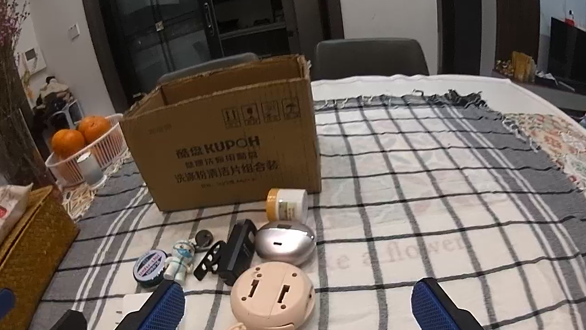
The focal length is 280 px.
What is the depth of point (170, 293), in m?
0.095
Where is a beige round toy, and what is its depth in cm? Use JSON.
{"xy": [271, 296], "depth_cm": 20.9}
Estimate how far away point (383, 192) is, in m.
0.338
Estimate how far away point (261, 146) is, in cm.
30.4
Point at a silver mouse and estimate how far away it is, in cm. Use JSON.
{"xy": [288, 241], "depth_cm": 26.1}
